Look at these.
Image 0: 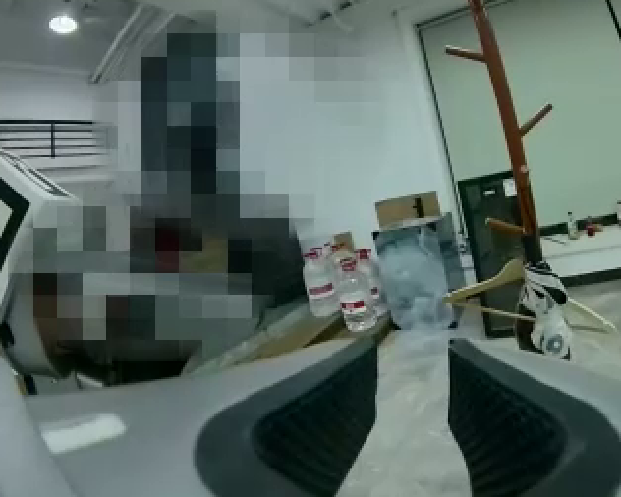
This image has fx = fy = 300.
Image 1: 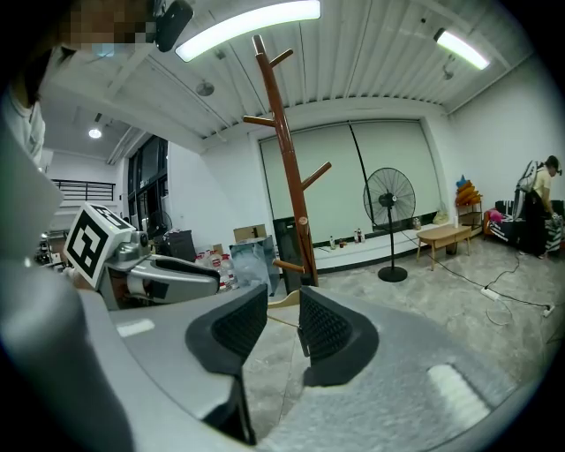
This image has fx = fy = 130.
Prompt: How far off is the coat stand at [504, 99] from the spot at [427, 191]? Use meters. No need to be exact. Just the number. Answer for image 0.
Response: 2.0

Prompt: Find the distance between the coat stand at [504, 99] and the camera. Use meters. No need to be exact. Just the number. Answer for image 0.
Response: 0.4

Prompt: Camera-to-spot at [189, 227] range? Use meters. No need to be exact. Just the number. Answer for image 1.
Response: 2.5

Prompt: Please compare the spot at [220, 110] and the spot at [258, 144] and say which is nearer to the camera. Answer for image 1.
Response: spot at [220, 110]

